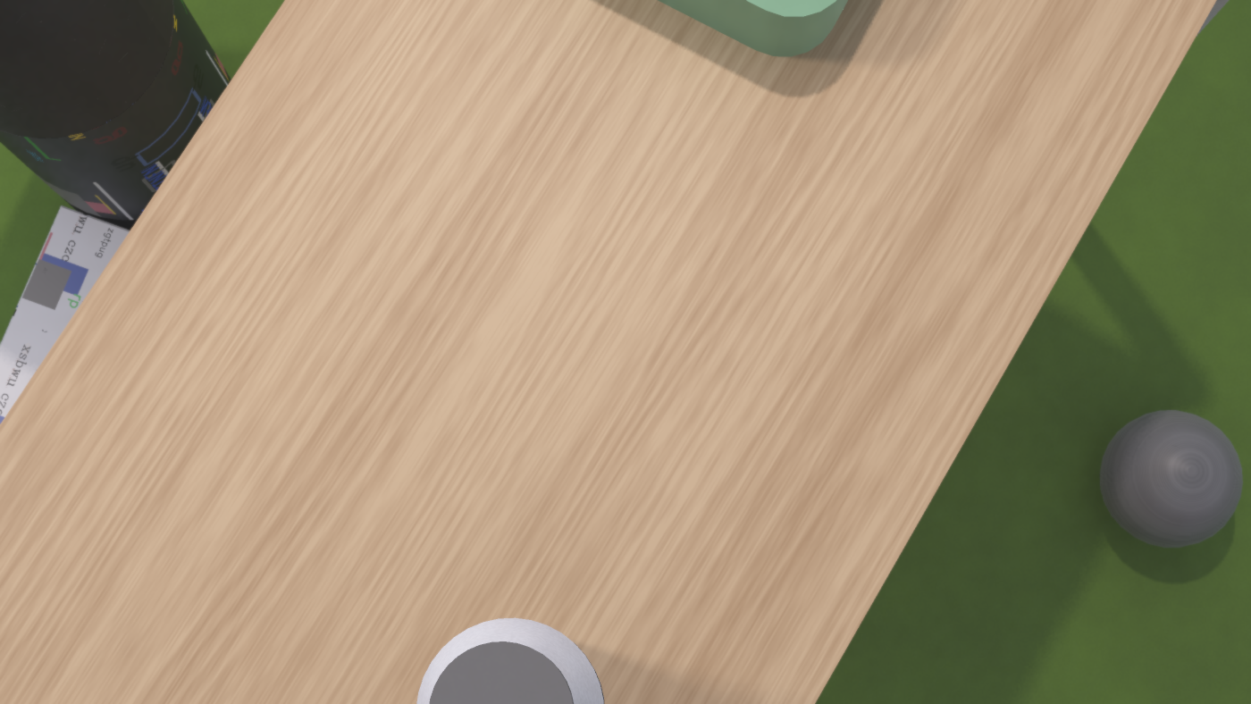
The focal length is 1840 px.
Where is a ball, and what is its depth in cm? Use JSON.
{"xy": [1171, 479], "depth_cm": 73.4}
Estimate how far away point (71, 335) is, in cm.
51.6
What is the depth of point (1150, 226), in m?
0.81
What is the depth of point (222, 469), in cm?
50.9
